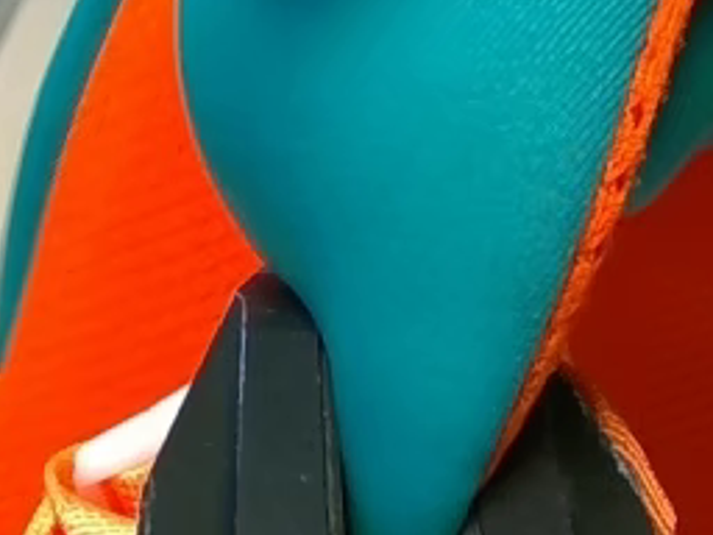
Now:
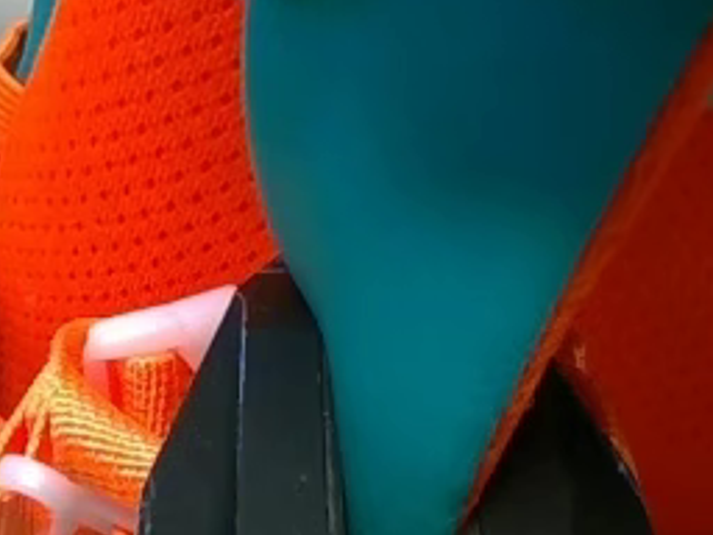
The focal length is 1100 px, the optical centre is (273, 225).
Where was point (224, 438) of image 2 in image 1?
on the gripper
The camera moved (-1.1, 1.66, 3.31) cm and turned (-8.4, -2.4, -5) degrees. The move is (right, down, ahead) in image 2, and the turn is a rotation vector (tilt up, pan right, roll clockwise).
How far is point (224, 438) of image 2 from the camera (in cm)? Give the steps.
Same point in image 1: it moves with the camera, so can't triangulate
Depth by eye ≈ 9.3 cm
